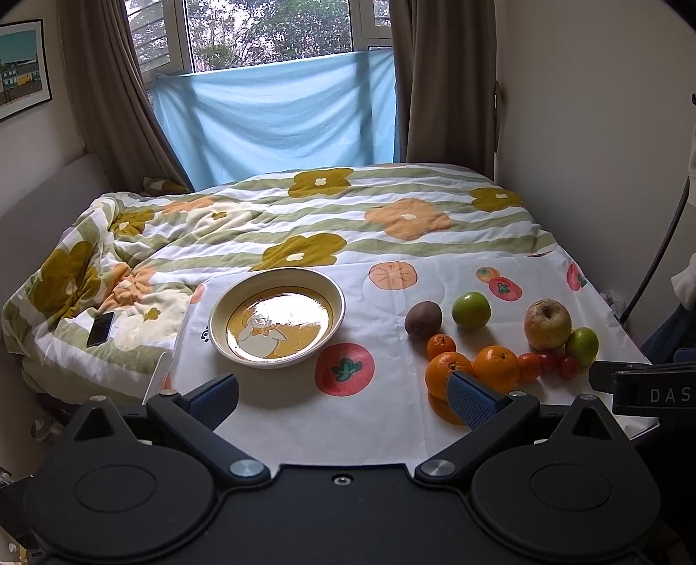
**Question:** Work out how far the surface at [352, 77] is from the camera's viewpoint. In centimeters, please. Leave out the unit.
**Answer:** 138.4

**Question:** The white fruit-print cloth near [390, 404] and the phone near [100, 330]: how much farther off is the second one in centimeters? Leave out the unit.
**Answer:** 38.7

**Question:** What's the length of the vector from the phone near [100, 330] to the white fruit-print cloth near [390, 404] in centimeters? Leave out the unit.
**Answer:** 85.7

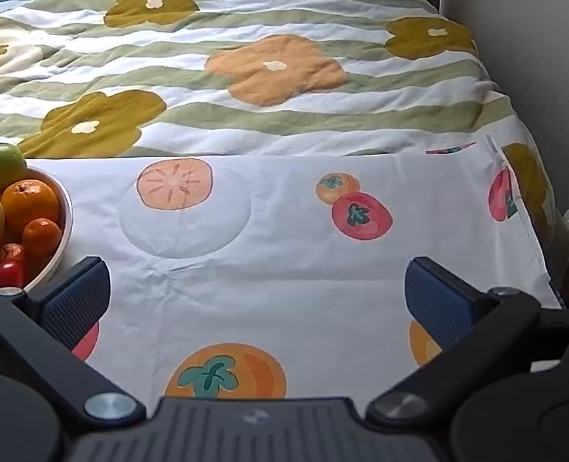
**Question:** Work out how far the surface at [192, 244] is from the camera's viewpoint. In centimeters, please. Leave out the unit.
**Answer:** 45.9

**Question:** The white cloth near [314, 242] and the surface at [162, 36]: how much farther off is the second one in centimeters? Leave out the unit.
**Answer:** 62.5

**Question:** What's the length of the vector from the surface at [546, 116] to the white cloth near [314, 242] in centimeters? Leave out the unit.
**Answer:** 87.3

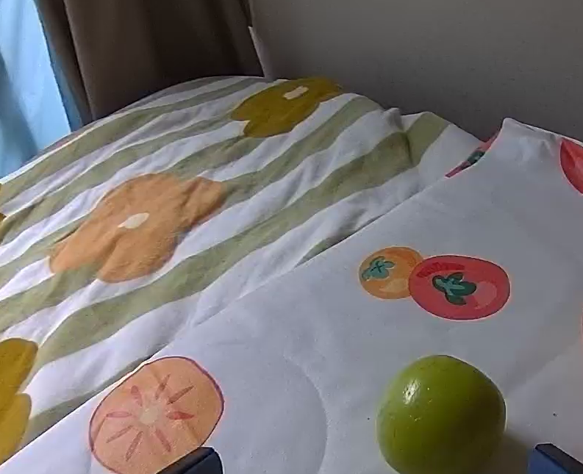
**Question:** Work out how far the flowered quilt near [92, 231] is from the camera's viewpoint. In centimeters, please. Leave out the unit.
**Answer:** 84.1

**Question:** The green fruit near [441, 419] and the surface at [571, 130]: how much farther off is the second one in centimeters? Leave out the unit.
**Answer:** 65.7

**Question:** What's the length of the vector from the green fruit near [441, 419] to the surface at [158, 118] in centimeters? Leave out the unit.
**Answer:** 103.5

